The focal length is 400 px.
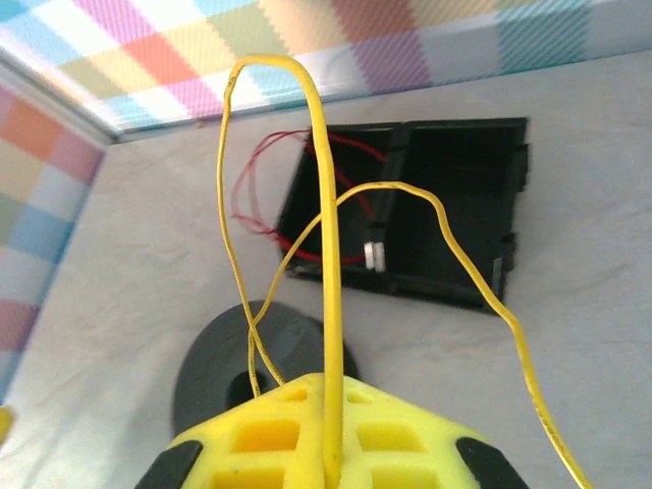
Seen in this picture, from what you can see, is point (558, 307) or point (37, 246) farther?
point (37, 246)

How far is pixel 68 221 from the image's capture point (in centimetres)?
81.3

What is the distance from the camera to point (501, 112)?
0.471m

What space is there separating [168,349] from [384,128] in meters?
0.409

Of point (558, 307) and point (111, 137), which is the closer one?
point (558, 307)

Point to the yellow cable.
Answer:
(324, 265)

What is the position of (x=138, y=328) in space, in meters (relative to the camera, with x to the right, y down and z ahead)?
(-0.274, 0.124, 0.597)

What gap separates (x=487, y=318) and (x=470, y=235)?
8.9cm

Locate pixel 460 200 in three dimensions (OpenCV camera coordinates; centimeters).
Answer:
(15.6, -5.1, 44.7)

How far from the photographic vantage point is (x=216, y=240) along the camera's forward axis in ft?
1.948

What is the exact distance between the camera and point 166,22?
1.799ft

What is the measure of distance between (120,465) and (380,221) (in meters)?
0.461

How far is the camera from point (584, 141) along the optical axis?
0.417 meters

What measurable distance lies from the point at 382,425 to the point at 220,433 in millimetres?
28

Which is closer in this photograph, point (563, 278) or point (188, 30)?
point (563, 278)

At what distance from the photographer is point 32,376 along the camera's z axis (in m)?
0.662

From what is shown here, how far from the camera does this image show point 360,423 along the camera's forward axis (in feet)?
0.231

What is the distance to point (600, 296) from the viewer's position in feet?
1.177
